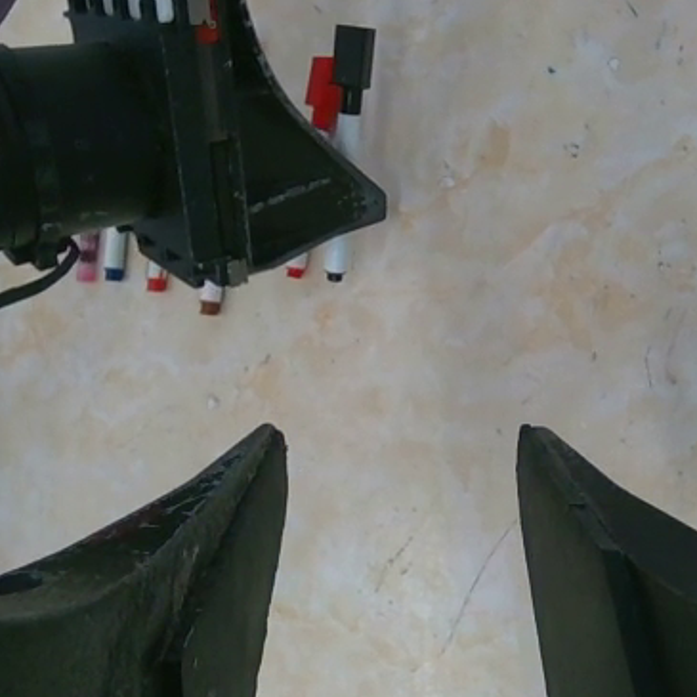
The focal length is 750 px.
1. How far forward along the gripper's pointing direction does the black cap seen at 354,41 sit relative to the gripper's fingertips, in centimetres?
18.9
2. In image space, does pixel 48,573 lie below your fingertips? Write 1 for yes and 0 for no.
1
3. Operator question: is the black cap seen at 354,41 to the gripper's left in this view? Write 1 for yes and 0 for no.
1
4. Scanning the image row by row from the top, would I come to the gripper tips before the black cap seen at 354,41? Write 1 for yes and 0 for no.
0
